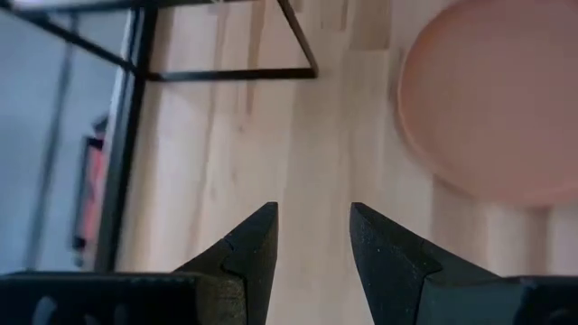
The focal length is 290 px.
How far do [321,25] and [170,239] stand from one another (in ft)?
0.91

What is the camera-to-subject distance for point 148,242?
12.66 inches

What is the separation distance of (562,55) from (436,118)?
111 mm

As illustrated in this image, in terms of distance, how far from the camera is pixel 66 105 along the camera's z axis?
154.0 centimetres

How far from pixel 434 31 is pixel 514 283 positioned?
285 mm

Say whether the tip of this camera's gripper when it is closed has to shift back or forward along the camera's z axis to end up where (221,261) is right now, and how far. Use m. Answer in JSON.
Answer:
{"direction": "back", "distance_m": 0.047}

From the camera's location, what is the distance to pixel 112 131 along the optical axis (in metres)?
0.33

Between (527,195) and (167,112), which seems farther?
(167,112)

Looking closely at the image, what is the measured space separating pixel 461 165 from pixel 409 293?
22.6cm

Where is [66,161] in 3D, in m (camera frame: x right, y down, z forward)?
(-1.156, -0.020, 1.491)

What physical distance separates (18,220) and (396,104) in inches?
79.07

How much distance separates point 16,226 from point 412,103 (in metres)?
2.03

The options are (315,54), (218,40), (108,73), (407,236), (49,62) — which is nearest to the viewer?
(407,236)

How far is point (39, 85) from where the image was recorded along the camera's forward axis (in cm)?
160.9

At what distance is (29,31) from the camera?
1.68 metres

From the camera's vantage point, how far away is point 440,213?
25.3 cm

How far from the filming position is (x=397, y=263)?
69 mm

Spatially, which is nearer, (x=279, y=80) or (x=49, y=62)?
(x=279, y=80)

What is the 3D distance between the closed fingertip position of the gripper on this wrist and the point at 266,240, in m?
0.04

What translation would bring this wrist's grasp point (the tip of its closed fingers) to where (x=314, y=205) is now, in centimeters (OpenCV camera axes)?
(1.3, 2.0, 17.2)

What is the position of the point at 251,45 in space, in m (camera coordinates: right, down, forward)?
(-0.043, -0.131, 0.319)

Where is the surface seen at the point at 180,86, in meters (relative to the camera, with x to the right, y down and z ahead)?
(-0.127, -0.091, 0.336)

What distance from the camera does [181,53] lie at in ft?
1.12

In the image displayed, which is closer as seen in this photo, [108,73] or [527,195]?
[527,195]

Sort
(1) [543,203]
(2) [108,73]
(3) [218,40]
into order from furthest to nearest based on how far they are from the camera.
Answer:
1. (2) [108,73]
2. (3) [218,40]
3. (1) [543,203]

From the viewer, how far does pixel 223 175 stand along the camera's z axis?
1.012 ft

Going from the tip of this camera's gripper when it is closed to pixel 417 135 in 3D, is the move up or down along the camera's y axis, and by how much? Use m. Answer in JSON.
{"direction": "up", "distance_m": 0.045}
